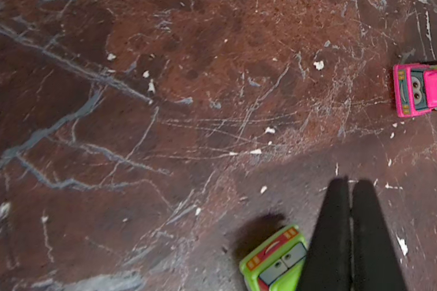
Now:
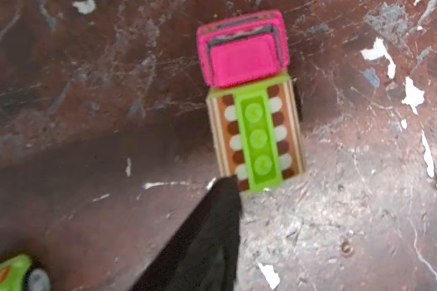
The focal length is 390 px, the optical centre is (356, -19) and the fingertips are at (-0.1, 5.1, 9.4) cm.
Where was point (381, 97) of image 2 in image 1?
out of view
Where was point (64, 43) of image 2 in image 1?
[308, 87]
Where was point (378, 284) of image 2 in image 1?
out of view
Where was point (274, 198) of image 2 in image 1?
[402, 194]
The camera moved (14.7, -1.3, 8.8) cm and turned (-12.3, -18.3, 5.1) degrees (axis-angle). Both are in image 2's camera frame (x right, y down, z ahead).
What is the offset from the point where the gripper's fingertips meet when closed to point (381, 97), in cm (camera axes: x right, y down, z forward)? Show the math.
Same point in image 1: out of view, so can't triangulate
Depth by eye ~ 16.2 cm
Right of the camera ~ 1.0 cm
Down from the camera ~ 4.5 cm
Offset = (right, down, depth) - fingertips = (1.0, 4.5, 16.2) - (-0.1, 5.1, 9.4) = (1.1, -0.6, 6.8) cm
Between the fingers? no
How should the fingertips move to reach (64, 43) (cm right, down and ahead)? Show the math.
Same point in image 1: (308, 87)
Lens distortion: small
Corrected for the turn = (308, 87) rotated by (12.3, 18.3, -5.1) degrees = (439, -1)
Shift in x = 439 - 64 = 375 px
Pixels from centre = 439 - 356 = 83 px
Depth = (focal length * move right - pixels from centre * move ahead) / shift = (390 * 14.7 - 83 * 8.8) / 375 = (5733 - 730.4) / 375 = 5002.6 / 375 = 13.3 cm
Right of the camera = (x - centre x) * depth / focal length = (64 - 356) * 13.3 / 390 = -10.0 cm
Down from the camera = (y - centre y) * depth / focal length = (43 - (-19)) * 13.3 / 390 = 2.1 cm
Offset = (right, down, depth) - fingertips = (-10.0, 2.1, 13.3) - (-0.1, 5.1, 9.4) = (-9.9, -3.0, 3.9) cm
Between the fingers? no
